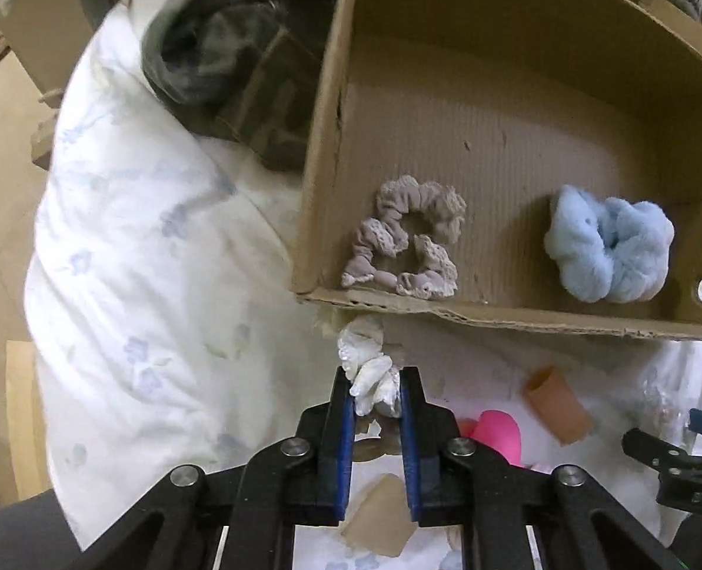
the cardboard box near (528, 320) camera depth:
4 in
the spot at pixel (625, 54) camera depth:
6 in
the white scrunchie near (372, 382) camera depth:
4 in
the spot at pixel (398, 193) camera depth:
7 in
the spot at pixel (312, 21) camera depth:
7 in
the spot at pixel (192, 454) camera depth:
6 in
